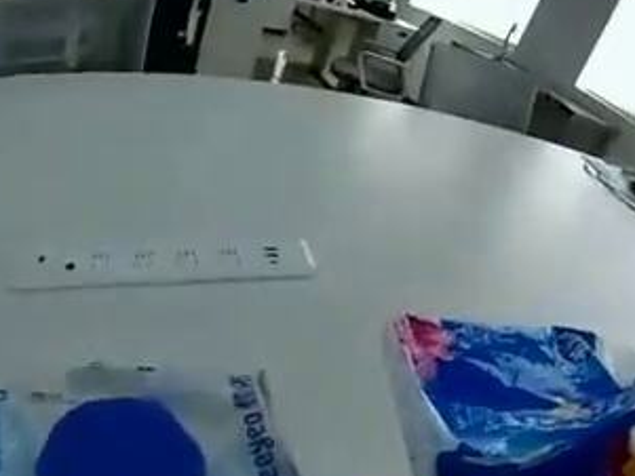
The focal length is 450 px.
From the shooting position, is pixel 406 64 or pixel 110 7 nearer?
pixel 110 7

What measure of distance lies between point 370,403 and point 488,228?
373 millimetres

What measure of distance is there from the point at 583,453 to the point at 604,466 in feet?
0.07

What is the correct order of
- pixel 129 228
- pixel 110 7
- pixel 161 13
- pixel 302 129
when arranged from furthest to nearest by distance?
1. pixel 161 13
2. pixel 110 7
3. pixel 302 129
4. pixel 129 228

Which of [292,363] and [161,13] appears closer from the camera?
[292,363]

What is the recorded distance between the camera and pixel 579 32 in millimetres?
2237

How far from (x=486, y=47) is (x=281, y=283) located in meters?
3.26

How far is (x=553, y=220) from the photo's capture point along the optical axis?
2.299 feet

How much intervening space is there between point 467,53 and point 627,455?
1.37m

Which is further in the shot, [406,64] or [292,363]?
[406,64]

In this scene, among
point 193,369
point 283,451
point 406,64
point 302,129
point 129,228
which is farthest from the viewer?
point 406,64

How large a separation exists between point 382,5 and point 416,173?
3.02 m

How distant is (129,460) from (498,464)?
20.8 cm

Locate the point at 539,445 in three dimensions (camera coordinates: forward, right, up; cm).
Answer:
(12.4, 7.2, -6.9)

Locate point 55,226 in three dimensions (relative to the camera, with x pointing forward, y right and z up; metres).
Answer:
(0.392, -0.266, 0.021)

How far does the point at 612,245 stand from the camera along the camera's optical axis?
0.70 m

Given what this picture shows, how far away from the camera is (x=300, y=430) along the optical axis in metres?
0.28

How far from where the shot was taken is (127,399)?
25.3 cm

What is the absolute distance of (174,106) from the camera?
683mm

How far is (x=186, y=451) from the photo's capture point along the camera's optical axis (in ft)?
0.77

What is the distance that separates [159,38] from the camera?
7.680 feet

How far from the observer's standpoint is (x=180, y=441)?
0.24 m

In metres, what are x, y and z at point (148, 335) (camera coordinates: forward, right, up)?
(0.318, -0.132, -0.068)
